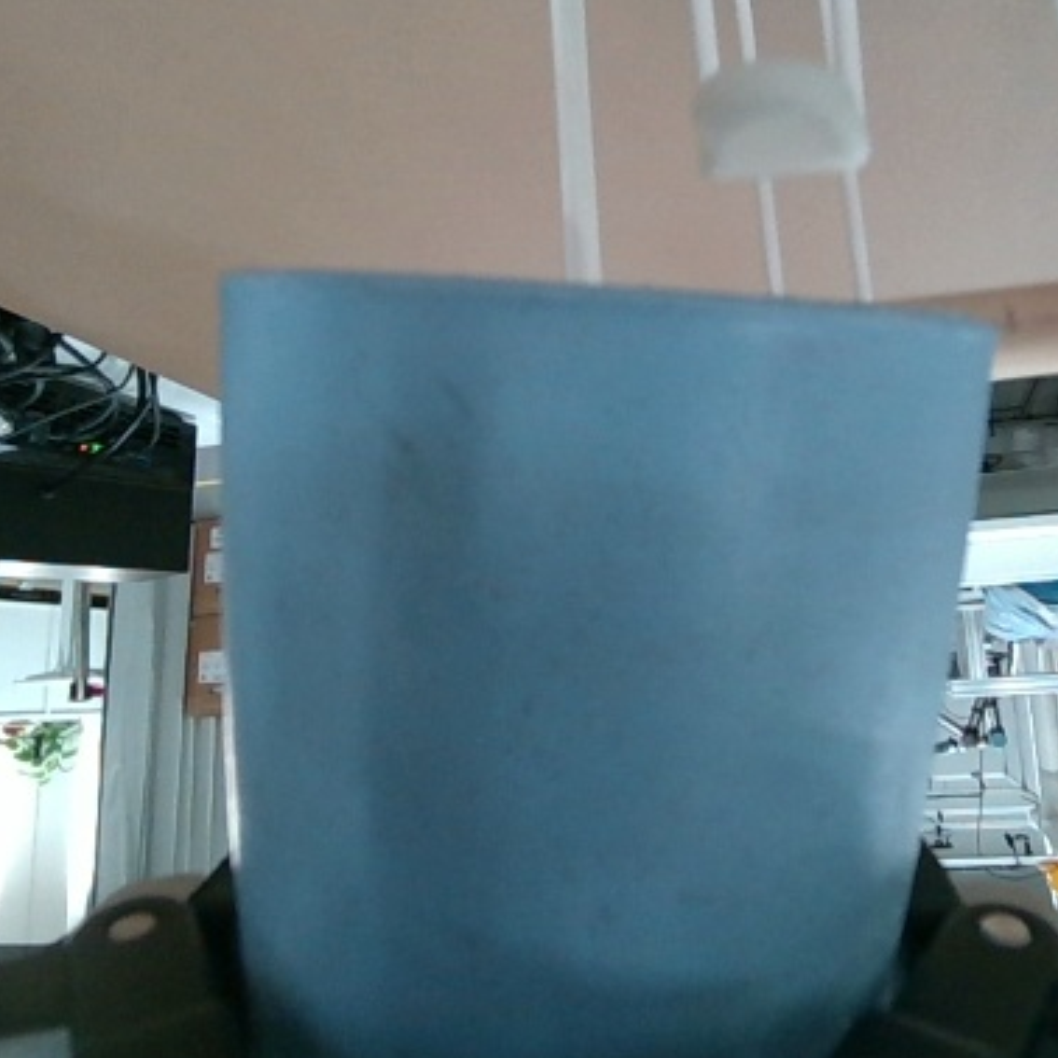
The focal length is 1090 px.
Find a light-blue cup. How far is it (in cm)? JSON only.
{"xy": [594, 575], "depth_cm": 9.4}
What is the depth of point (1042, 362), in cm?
16.1
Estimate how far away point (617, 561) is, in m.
0.093
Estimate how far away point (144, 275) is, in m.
0.557
